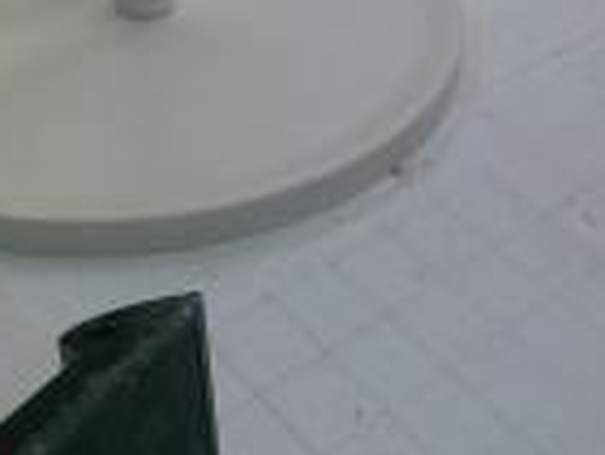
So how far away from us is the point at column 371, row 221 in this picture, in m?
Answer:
~0.27 m
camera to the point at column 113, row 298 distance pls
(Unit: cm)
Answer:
~25 cm
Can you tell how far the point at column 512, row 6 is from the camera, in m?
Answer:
~0.35 m
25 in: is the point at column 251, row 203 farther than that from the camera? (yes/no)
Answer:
no
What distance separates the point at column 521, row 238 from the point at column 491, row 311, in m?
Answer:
~0.03 m
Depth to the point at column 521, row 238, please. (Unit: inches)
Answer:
~10 in
